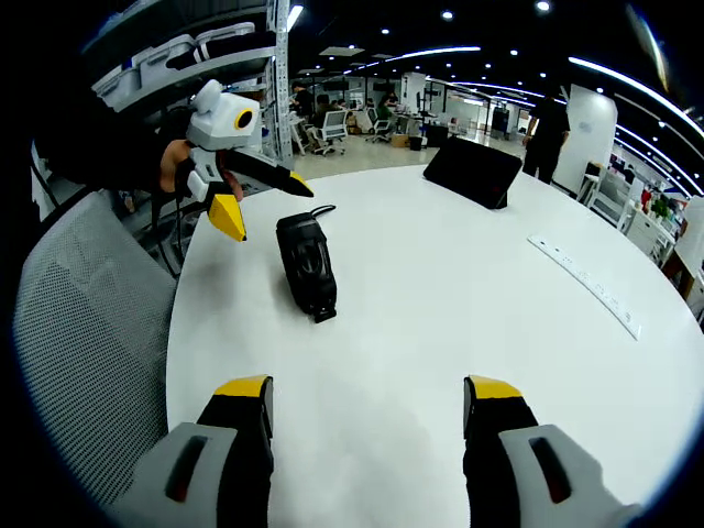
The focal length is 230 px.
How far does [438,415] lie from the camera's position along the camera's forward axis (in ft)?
0.510

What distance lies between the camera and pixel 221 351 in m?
0.200

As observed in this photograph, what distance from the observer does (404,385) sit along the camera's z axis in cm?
17.9

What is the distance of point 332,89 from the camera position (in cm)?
464.8

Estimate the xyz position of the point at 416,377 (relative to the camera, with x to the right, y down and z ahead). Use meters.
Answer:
(0.049, 0.095, 0.184)

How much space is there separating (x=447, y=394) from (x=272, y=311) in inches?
7.73

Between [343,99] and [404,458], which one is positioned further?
[343,99]

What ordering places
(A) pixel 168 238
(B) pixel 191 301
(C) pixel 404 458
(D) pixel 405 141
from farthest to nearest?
(D) pixel 405 141, (A) pixel 168 238, (B) pixel 191 301, (C) pixel 404 458

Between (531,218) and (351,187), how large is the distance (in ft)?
1.427

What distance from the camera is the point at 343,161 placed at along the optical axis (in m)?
3.301

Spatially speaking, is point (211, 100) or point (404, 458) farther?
point (211, 100)

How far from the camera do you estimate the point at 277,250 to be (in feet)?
1.095

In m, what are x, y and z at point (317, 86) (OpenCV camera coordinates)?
(-1.107, -4.693, 4.556)

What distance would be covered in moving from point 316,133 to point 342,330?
418.5 cm

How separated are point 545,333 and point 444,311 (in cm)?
13.3

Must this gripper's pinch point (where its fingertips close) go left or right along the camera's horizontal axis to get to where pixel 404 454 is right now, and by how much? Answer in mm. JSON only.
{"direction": "right", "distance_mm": 29}

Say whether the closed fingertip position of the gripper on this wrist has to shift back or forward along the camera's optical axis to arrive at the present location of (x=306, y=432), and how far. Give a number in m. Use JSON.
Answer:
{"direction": "forward", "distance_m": 0.022}

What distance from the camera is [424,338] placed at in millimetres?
215

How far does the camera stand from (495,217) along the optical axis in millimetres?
414

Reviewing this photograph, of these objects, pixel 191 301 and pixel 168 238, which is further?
pixel 168 238

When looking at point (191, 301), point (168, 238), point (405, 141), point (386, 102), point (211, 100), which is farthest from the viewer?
point (386, 102)

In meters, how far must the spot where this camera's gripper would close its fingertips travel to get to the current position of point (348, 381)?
0.069

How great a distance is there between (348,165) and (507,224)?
310.5cm

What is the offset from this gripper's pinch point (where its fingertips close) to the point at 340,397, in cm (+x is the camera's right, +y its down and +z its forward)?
(-2.1, 4.4, 4.7)

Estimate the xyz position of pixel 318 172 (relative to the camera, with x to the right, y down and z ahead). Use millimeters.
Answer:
(-570, -1319, 2941)

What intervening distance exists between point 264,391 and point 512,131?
6.953 meters

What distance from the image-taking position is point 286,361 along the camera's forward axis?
198 mm
